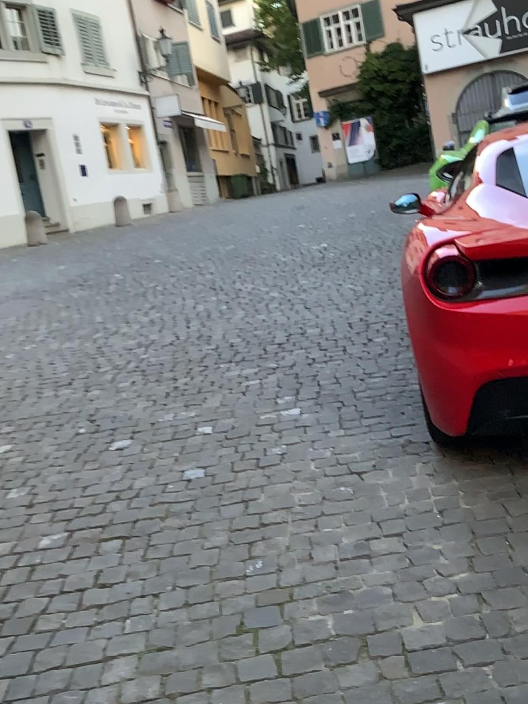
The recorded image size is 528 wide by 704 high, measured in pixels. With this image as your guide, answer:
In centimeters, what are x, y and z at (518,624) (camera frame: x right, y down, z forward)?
(66, 70, 229)

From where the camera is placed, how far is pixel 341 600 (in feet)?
8.40

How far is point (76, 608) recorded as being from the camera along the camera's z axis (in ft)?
9.15

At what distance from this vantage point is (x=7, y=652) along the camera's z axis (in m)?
2.61

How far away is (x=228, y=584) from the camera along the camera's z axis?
2.77 meters

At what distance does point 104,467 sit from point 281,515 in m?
1.15

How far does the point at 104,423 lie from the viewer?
468cm

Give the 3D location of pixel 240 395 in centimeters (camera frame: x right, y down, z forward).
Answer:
(-13, 24, 477)

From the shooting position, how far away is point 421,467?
3.38 metres

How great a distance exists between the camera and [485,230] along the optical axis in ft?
10.0

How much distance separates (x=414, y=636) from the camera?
2328 millimetres

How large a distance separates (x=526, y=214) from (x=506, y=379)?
0.74 metres

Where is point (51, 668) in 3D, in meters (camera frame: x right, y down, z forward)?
(-0.60, 0.88, 2.49)

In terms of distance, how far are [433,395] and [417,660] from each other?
1099 millimetres

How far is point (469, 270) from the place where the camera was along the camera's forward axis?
9.74ft

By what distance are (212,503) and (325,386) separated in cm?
138
